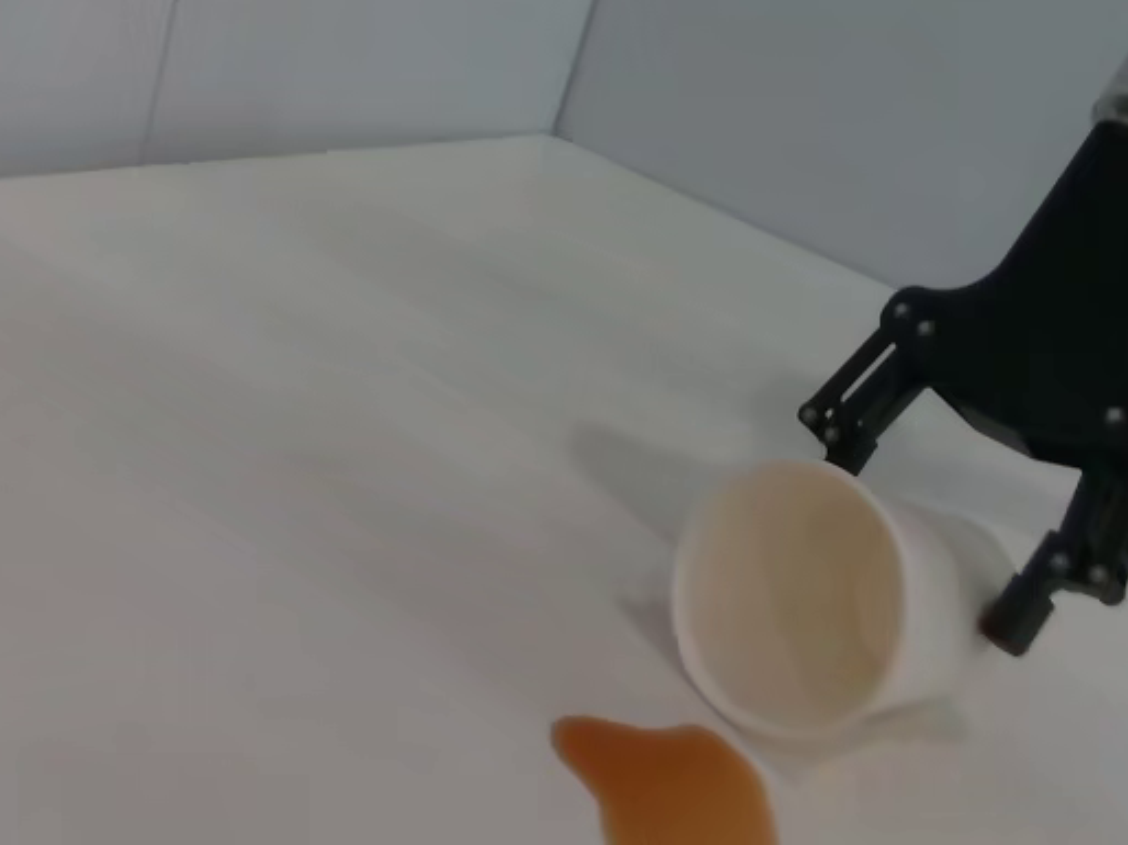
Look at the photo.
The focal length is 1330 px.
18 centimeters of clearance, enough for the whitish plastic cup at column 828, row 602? Yes.
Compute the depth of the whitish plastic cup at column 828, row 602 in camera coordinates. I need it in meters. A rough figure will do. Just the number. 0.37
